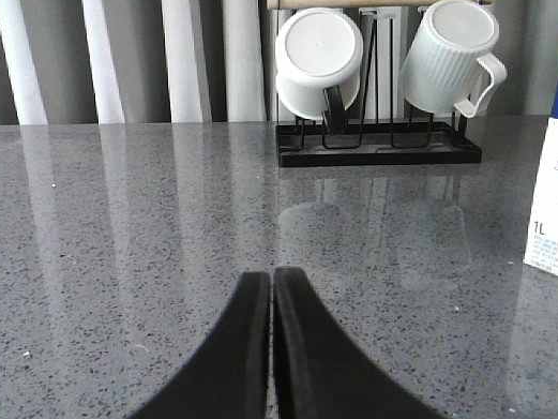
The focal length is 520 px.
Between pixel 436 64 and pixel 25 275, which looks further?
pixel 436 64

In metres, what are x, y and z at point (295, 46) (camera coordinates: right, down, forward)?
(0.016, -0.162, 0.513)

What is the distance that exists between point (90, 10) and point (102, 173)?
0.275m

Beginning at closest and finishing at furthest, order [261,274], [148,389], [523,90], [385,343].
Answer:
[261,274]
[148,389]
[385,343]
[523,90]

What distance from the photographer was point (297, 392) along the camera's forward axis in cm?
7.4

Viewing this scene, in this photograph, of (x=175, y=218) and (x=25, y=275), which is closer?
(x=25, y=275)

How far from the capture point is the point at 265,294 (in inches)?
4.04

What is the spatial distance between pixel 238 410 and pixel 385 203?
43.7cm

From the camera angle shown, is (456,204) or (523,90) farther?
(523,90)

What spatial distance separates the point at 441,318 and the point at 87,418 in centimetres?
20.4

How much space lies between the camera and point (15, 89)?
76.4 centimetres

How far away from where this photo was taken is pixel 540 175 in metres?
0.353

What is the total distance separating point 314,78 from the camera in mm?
501

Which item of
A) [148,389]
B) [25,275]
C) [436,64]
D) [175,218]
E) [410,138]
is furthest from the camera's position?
[410,138]

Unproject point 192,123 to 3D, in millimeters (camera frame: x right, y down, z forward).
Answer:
(-129, -128, 775)

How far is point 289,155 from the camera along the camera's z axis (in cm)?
58.6

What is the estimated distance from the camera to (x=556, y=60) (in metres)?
0.759

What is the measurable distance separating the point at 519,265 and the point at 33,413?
321mm

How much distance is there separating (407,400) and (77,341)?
0.938 ft

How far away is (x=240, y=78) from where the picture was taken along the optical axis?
75.7 centimetres

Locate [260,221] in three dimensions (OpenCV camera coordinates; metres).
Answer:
(-0.016, 0.010, 0.459)

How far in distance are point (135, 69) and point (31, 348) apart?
538 mm

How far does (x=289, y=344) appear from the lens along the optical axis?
0.086 metres
